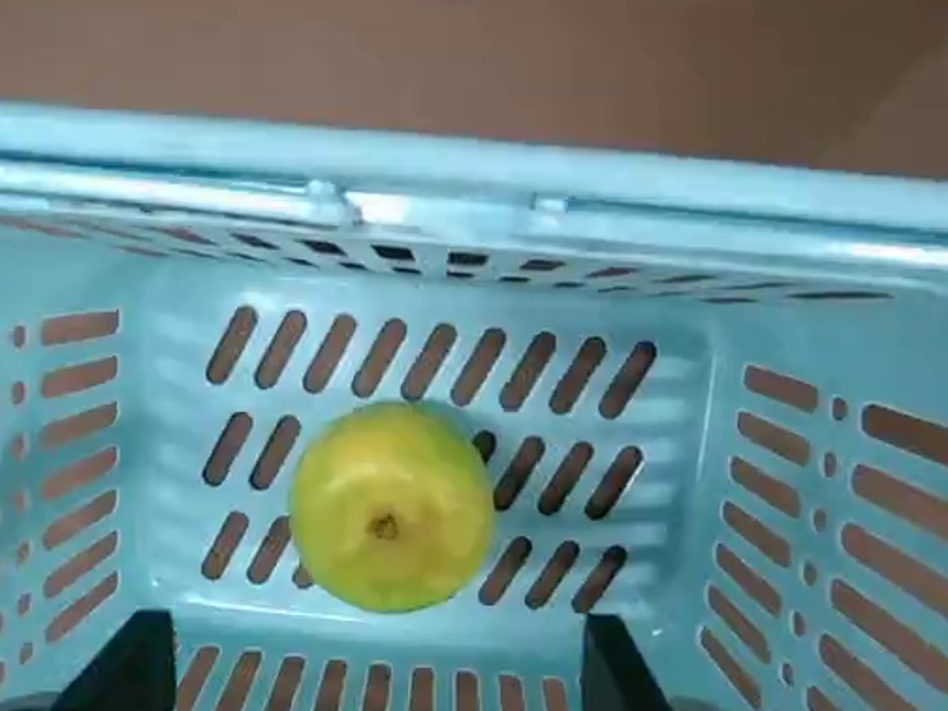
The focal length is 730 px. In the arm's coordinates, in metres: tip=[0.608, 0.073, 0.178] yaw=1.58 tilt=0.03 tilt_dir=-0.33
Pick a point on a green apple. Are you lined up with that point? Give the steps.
Green apple: at (388, 505)
Where the gripper would land: (406, 481)
Offset right in the image ≈ -0.007 m
Offset up in the image ≈ -0.008 m
Image right, in the arm's axes = (cos(yaw), sin(yaw)) = (cos(1.58), sin(1.58)) = (-0.009, 1.000)
Image up, in the arm's axes = (-sin(yaw), cos(yaw)) = (-1.000, -0.009)
Move = offset right × image right + offset up × image up = -0.007 × (-0.009, 1.000) + (-0.008) × (-1.000, -0.009) = (0.008, -0.007) m
Goal = tip + move = (0.608, 0.073) + (0.008, -0.007) = (0.616, 0.066) m
Length of the move = √(0.008² + (-0.007)²) = 0.011 m
Lined up (within 0.02 m)? 0.011 < 0.02, so yes
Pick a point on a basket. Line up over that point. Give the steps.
Basket: at (869, 533)
Where the gripper would land: (406, 481)
Offset right in the image ≈ 0.143 m
Offset up in the image ≈ -0.003 m
Image right, in the arm's axes = (cos(yaw), sin(yaw)) = (cos(1.58), sin(1.58)) = (-0.009, 1.000)
Image up, in the arm's axes = (-sin(yaw), cos(yaw)) = (-1.000, -0.009)
Move = offset right × image right + offset up × image up = 0.143 × (-0.009, 1.000) + (-0.003) × (-1.000, -0.009) = (0.002, 0.143) m
Goal = tip + move = (0.608, 0.073) + (0.002, 0.143) = (0.610, 0.216) m
Length of the move = √(0.002² + 0.143²) = 0.143 m
Lined up before the move (within 0.02 m)? 0.143 ≥ 0.02, so no
